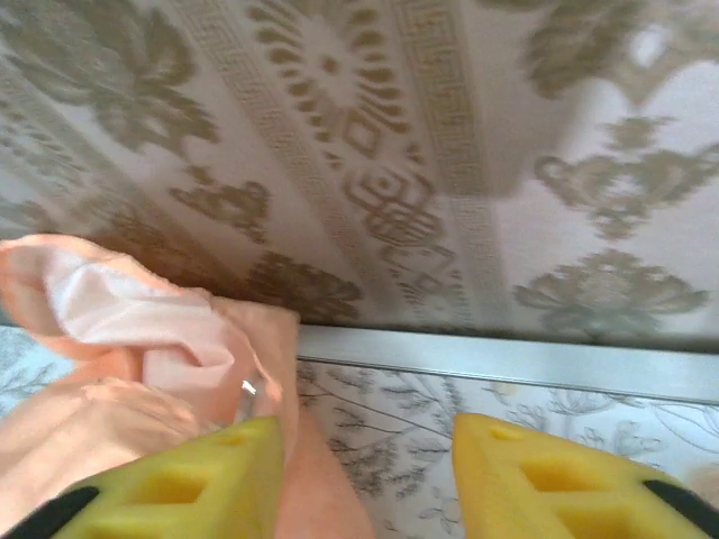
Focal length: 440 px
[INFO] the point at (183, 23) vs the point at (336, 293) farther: The point at (336, 293)
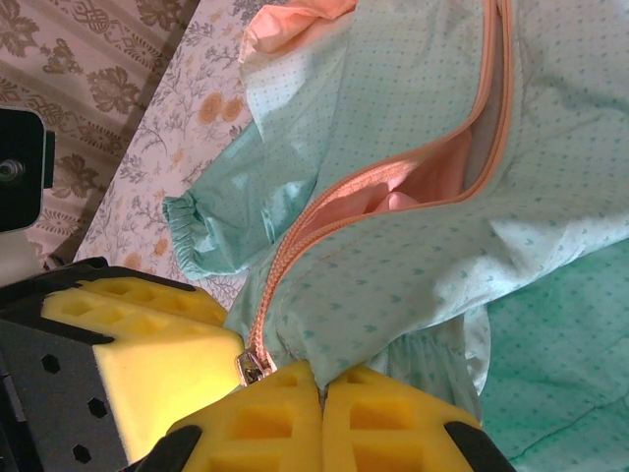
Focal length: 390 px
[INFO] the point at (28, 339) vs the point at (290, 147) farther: The point at (290, 147)
